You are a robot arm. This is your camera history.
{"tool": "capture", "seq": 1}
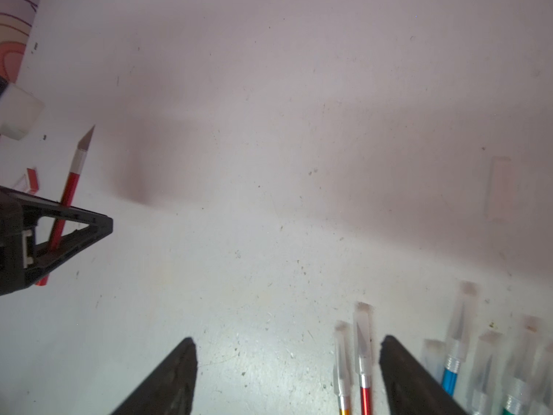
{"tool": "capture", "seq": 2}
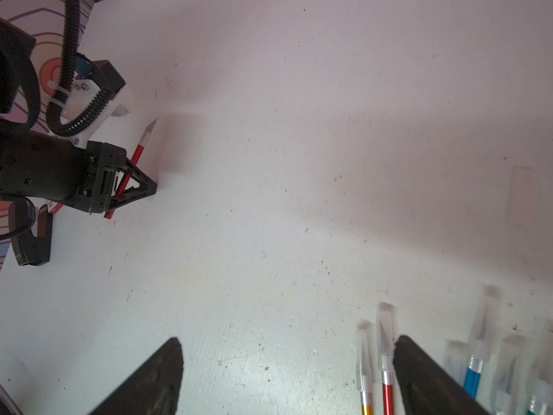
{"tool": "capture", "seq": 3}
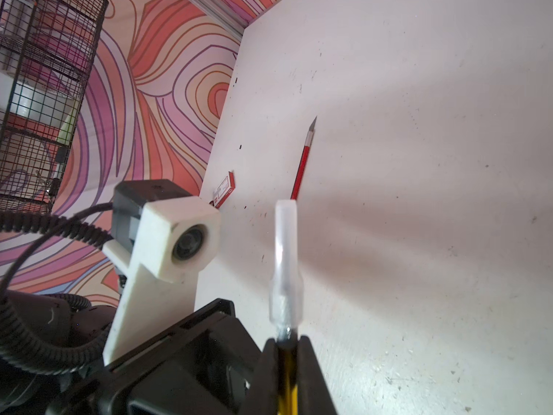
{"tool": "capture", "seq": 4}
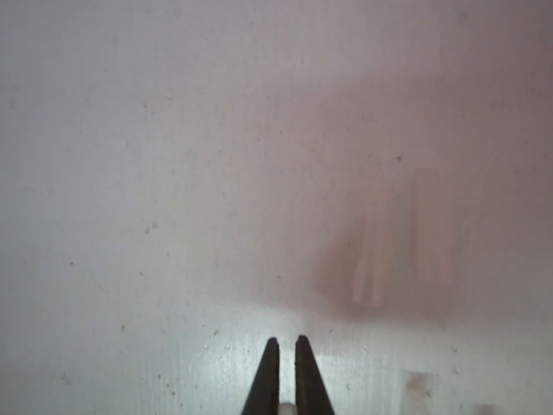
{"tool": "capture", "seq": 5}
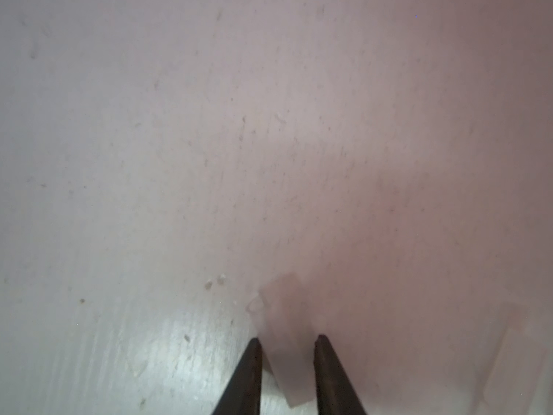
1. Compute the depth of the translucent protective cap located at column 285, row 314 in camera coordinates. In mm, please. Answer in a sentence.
The depth of the translucent protective cap located at column 285, row 314 is 99 mm.
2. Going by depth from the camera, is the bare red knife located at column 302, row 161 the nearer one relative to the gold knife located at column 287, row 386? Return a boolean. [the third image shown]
False
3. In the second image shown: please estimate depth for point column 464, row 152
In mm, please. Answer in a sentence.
The camera's distance to point column 464, row 152 comes out to 199 mm.
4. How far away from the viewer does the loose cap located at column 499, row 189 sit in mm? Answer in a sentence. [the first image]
The estimated depth of the loose cap located at column 499, row 189 from the camera is 171 mm.
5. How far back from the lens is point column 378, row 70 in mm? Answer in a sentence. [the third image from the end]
Point column 378, row 70 is at a depth of 289 mm.
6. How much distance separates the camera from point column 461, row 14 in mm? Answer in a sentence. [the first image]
Seen from the camera, point column 461, row 14 lies at a depth of 200 mm.
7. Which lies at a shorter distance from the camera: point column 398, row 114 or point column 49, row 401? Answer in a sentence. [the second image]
In the depth comparison of point column 398, row 114 and point column 49, row 401, the closer one is point column 398, row 114.
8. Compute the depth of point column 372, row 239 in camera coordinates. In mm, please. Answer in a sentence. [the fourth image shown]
The z-distance from the camera to point column 372, row 239 is 114 mm.
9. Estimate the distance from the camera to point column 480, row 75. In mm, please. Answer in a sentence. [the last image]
The distance between the lens and point column 480, row 75 is 88 mm.
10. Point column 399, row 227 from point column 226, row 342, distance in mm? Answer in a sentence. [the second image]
A straight line from point column 399, row 227 to point column 226, row 342 would be 205 mm long.
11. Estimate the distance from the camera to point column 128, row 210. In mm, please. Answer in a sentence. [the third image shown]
The image puts point column 128, row 210 at a depth of 121 mm.
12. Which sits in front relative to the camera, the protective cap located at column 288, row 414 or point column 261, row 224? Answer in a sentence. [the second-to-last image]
When the protective cap located at column 288, row 414 and point column 261, row 224 are compared by distance to the camera, the closer is the protective cap located at column 288, row 414.
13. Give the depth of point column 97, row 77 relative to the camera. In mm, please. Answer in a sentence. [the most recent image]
The image puts point column 97, row 77 at a depth of 100 mm.
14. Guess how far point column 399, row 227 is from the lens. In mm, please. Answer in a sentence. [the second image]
In camera coordinates, point column 399, row 227 has a depth of 210 mm.
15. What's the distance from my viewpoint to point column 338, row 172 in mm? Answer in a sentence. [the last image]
Point column 338, row 172 has a depth from the camera of 94 mm.
